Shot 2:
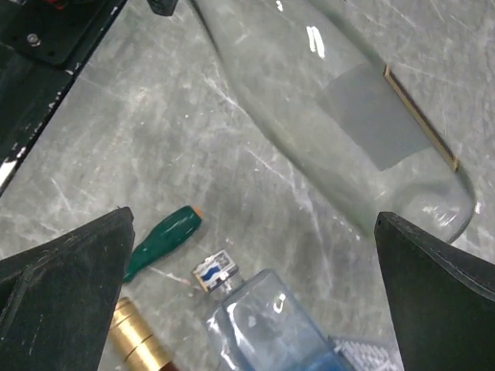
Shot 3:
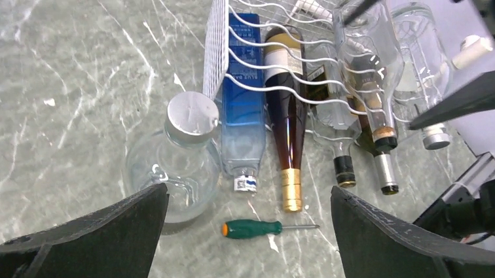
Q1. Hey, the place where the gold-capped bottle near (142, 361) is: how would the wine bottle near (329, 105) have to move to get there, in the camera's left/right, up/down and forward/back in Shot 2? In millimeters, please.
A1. 128 millimeters to the left / 179 millimeters down / 84 millimeters forward

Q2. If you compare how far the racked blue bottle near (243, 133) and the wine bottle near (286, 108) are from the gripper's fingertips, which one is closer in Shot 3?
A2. the racked blue bottle

